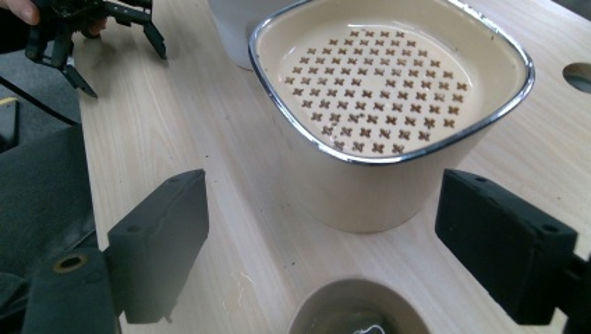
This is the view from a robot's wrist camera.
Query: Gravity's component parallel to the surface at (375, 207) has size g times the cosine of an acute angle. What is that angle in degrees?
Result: 4°
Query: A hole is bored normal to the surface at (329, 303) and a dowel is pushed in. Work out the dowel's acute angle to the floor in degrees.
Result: 14°
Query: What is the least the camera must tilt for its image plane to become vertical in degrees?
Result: 58°
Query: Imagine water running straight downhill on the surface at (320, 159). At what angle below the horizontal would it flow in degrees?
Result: 80°
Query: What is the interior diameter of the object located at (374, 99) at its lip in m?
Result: 0.141 m
